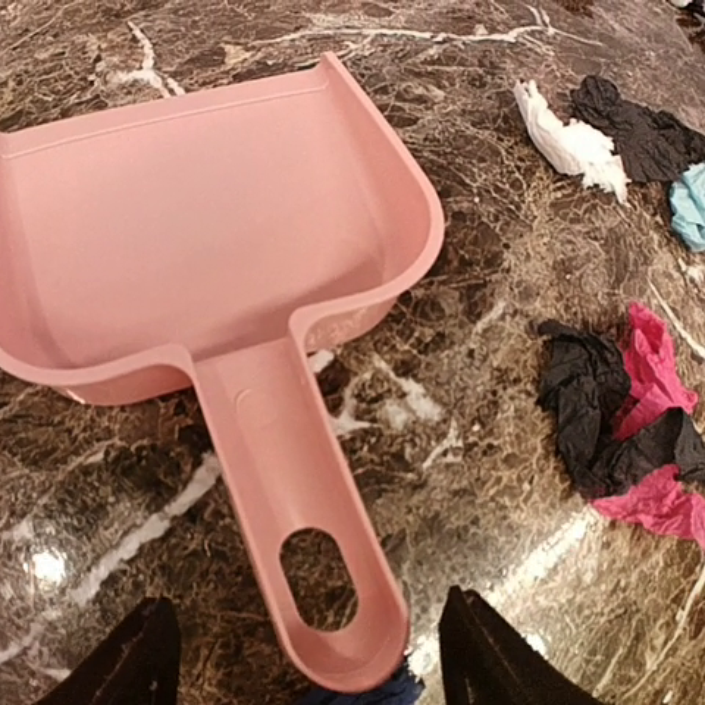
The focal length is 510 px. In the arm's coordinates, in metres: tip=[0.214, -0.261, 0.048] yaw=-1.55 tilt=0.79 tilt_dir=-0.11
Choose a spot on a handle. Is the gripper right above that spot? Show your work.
Handle: at (282, 441)
Where the gripper would land: (310, 621)
Error right in the image ≈ -0.005 m
Error up in the image ≈ 0.039 m
Image right, in the arm's axes = (cos(yaw), sin(yaw)) = (cos(-1.55), sin(-1.55)) = (0.021, -1.000)
Image up, in the arm's axes = (-sin(yaw), cos(yaw)) = (1.000, 0.021)
Move = error right × image right + error up × image up = -0.005 × (0.021, -1.000) + 0.039 × (1.000, 0.021) = (0.039, 0.006) m
Goal = tip + move = (0.214, -0.261) + (0.039, 0.006) = (0.253, -0.255) m
Length of the move = √(0.039² + 0.006²) = 0.039 m
Lined up (within 0.02 m)? 0.039 ≥ 0.02, so no
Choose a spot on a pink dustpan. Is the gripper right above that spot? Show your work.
Pink dustpan: at (193, 221)
Where the gripper would land: (310, 621)
Error right in the image ≈ -0.032 m
Error up in the image ≈ 0.117 m
Image right, in the arm's axes = (cos(yaw), sin(yaw)) = (cos(-1.55), sin(-1.55)) = (0.021, -1.000)
Image up, in the arm's axes = (-sin(yaw), cos(yaw)) = (1.000, 0.021)
Move = error right × image right + error up × image up = -0.032 × (0.021, -1.000) + 0.117 × (1.000, 0.021) = (0.116, 0.034) m
Goal = tip + move = (0.214, -0.261) + (0.116, 0.034) = (0.330, -0.227) m
Length of the move = √(0.116² + 0.034²) = 0.121 m
Lined up (within 0.02 m)? 0.121 ≥ 0.02, so no
